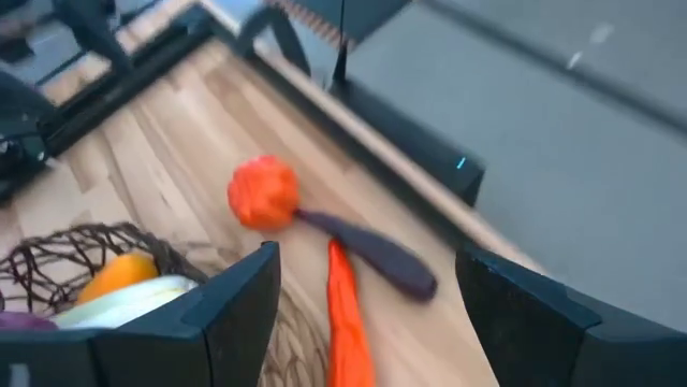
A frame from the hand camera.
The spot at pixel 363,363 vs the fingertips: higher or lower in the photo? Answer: lower
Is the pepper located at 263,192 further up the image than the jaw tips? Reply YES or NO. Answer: YES
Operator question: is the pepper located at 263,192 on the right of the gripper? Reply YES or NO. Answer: NO
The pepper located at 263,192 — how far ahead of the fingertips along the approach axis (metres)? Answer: 0.234
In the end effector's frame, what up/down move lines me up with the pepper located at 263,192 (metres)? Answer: 0.065 down
